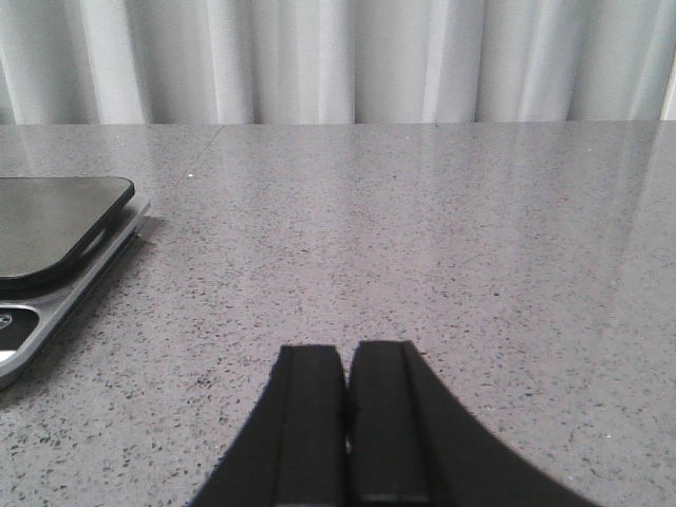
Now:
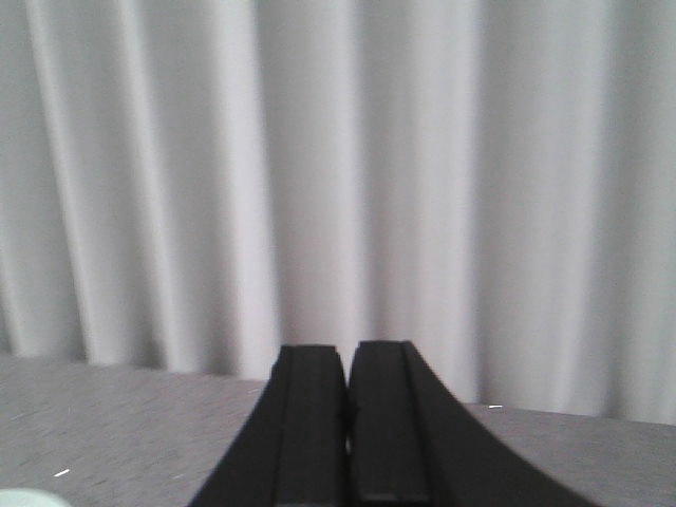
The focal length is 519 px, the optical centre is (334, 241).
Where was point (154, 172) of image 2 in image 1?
out of view
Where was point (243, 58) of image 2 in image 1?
out of view
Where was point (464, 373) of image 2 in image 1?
[341, 93]
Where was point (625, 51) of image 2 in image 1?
out of view
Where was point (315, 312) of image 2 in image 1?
[179, 40]
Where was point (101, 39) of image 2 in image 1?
out of view
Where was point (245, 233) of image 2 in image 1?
out of view
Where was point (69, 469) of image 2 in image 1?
out of view
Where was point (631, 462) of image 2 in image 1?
[495, 139]
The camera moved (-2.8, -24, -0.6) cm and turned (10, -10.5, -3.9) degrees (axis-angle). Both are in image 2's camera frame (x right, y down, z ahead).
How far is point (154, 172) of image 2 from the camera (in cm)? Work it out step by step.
Match in image 1: out of view, so can't triangulate
Depth ≈ 68.0 cm
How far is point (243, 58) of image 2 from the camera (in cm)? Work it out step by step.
Match in image 1: out of view, so can't triangulate
Depth ≈ 61.0 cm
